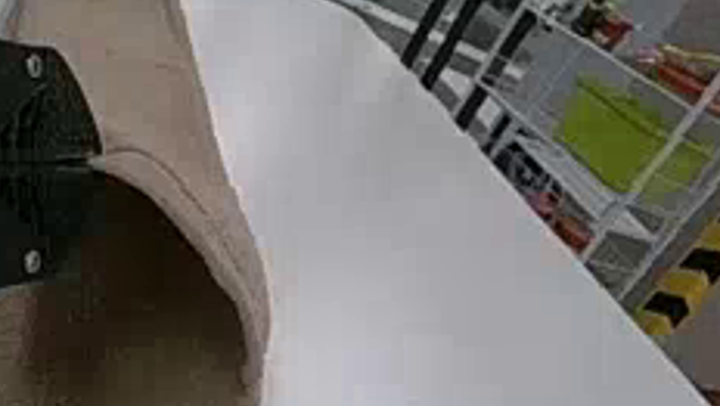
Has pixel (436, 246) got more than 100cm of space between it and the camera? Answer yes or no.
No

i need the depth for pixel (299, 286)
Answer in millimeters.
About 406mm from the camera.

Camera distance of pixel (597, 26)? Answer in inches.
Somewhere near 79.8in.

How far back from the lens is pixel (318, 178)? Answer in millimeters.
Roughly 545mm.

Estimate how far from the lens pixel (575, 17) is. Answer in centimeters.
Around 200.9cm.

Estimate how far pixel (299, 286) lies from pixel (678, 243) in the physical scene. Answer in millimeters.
The distance is about 2078mm.

